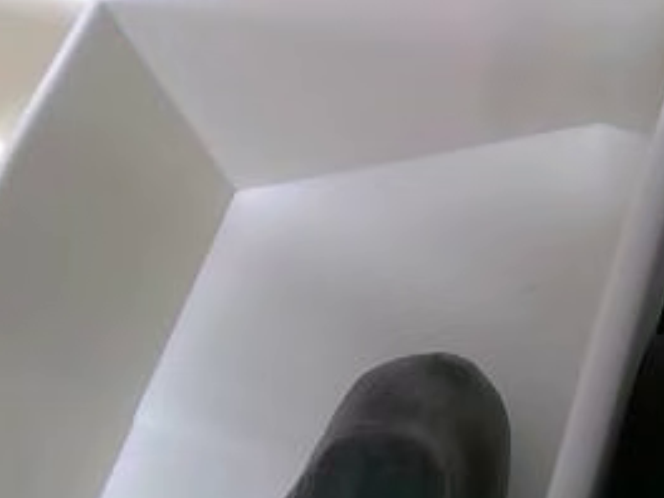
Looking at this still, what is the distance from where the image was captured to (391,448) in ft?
0.232

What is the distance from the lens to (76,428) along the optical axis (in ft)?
0.392

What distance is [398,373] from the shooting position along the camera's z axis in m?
0.088

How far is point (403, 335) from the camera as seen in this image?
119 millimetres

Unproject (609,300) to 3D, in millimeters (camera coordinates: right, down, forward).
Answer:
(20, 4, 72)

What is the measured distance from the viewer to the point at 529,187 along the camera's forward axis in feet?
0.398

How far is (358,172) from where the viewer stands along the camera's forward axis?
0.433 feet

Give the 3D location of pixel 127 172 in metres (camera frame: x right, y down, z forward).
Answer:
(-0.023, -0.009, 0.121)

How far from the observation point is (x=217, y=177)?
13.7 centimetres

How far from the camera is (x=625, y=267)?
73 millimetres

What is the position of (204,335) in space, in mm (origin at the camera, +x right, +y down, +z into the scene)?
(-15, 11, 131)

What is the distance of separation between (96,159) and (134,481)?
0.038 meters

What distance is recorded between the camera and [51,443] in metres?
0.116
